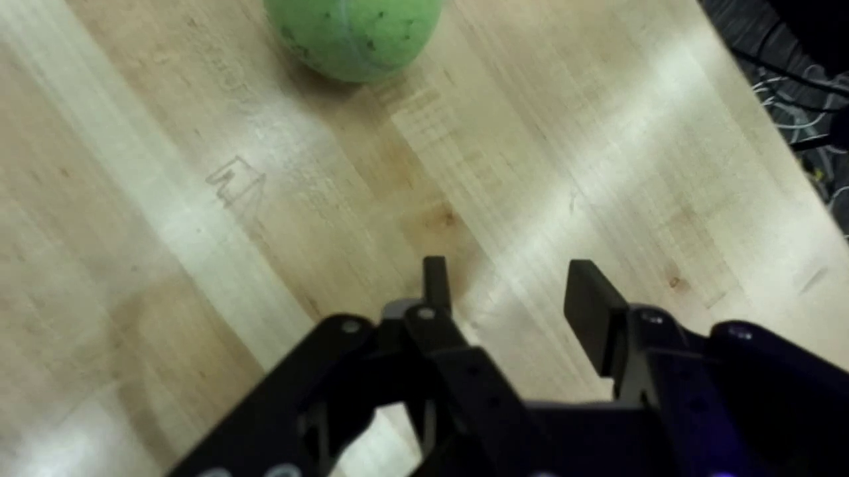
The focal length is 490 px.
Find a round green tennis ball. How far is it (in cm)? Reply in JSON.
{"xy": [358, 38], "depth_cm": 16.0}
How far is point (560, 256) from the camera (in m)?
0.232
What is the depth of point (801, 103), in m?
1.587
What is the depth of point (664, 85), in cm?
25.1
